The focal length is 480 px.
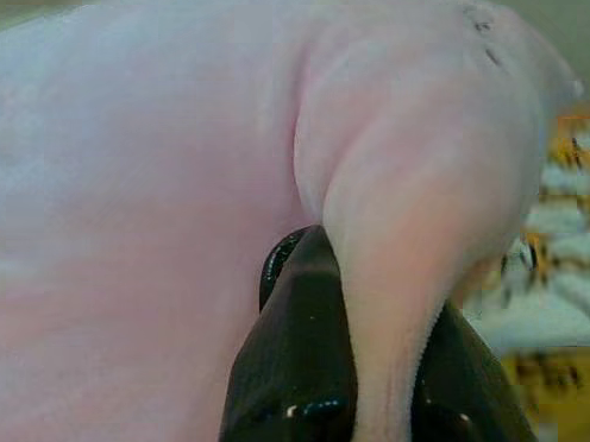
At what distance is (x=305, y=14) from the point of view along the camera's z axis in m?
0.123

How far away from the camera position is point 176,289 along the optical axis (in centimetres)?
10.6

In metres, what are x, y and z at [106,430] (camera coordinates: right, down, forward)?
(-0.034, 0.038, 0.090)

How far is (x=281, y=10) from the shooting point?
0.126 m

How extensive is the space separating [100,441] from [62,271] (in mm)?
38

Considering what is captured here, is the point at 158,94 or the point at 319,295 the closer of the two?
the point at 319,295

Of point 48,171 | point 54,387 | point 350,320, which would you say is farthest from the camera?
point 48,171

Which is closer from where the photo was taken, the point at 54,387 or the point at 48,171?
the point at 54,387

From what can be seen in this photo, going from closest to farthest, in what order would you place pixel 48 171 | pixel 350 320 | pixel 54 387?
1. pixel 350 320
2. pixel 54 387
3. pixel 48 171

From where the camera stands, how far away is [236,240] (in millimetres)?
110

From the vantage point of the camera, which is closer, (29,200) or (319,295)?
(319,295)

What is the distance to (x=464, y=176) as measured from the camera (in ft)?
0.242

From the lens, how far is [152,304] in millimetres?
104

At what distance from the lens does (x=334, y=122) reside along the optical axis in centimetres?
9.8

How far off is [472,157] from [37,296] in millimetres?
92

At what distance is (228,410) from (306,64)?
8.2 centimetres

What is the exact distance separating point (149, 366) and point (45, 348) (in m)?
0.021

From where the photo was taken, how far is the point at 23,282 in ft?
0.354

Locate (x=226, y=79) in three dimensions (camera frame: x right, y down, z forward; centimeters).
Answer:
(-1.7, -3.6, 12.1)

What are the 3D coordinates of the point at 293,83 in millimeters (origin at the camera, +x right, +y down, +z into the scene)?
(0, -33, 115)

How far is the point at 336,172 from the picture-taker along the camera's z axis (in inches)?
3.47

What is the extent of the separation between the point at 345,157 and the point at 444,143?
0.019 metres
